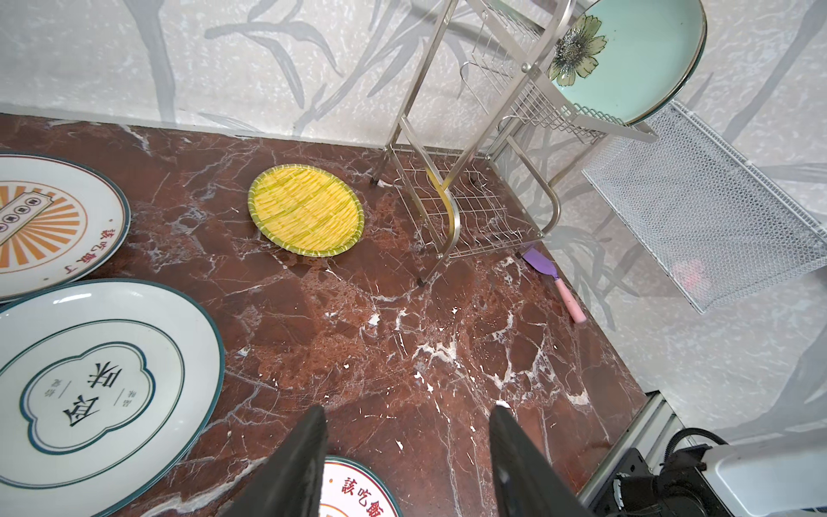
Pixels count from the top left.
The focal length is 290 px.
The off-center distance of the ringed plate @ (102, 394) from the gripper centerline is 11.2 inches left.
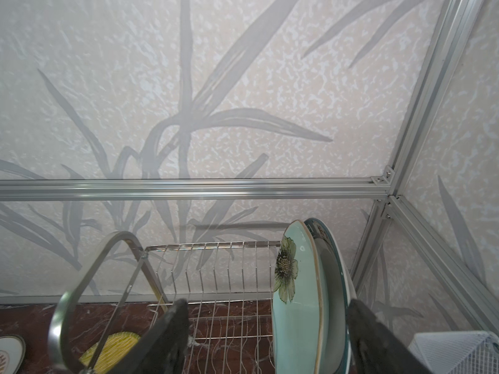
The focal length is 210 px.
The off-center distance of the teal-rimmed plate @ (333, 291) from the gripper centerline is 2.8 inches right.
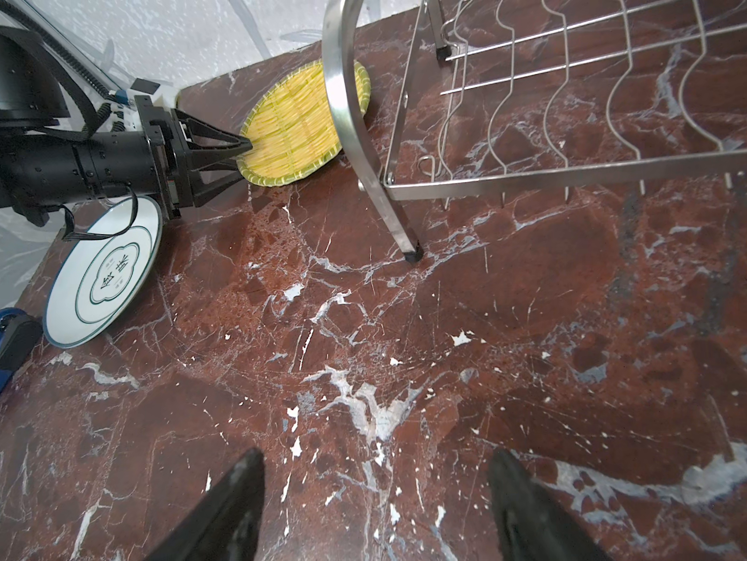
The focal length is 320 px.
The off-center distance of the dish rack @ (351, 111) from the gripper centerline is 0.3 inches left.
